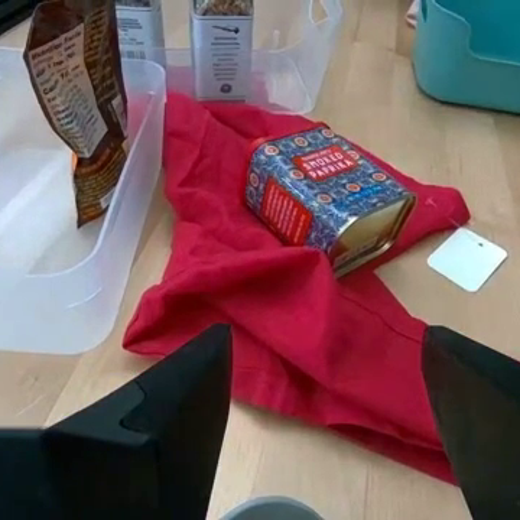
If a zoomed-in crop is centered on the small white card located at (467, 260) and I want it on the dark brown packet located at (83, 101) instead, which way do I slide the crop, right or left?
=> left
If a detector's box for the dark brown packet located at (83, 101) landed squarely on the small white card located at (467, 260), is the box displaced to the right or left of where it belongs?
=> right
